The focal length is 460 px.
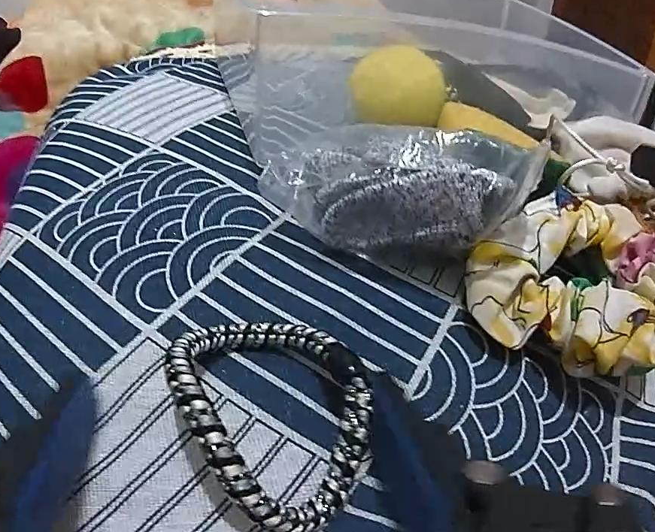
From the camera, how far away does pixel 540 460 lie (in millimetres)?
117

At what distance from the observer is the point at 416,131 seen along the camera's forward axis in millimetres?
163

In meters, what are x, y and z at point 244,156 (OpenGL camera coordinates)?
(-0.037, 0.050, -0.204)

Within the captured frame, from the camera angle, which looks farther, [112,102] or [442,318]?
[112,102]

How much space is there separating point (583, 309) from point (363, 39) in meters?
0.124

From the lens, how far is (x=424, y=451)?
0.088m

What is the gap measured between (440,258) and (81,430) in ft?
0.450

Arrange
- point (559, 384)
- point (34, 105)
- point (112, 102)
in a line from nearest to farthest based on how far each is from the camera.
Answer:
point (559, 384), point (112, 102), point (34, 105)

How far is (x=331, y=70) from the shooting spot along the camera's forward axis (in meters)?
0.172

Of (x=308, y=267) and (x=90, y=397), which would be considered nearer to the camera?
(x=90, y=397)

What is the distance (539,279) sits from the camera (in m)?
0.149

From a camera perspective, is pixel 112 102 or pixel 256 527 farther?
pixel 112 102

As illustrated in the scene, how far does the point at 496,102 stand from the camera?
20.7cm

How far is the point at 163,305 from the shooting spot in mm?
139

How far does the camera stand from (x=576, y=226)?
0.157 m

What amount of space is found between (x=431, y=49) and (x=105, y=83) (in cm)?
21.0

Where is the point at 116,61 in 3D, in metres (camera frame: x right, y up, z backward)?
(-0.271, 0.278, -0.529)

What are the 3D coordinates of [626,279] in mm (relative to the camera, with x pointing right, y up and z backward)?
(107, -5, -139)

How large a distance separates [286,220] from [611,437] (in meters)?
0.145

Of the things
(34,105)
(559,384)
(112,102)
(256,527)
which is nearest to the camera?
(256,527)

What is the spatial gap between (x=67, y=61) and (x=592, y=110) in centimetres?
59.7

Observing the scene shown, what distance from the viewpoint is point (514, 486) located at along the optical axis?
74mm

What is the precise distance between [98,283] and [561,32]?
1.130 feet
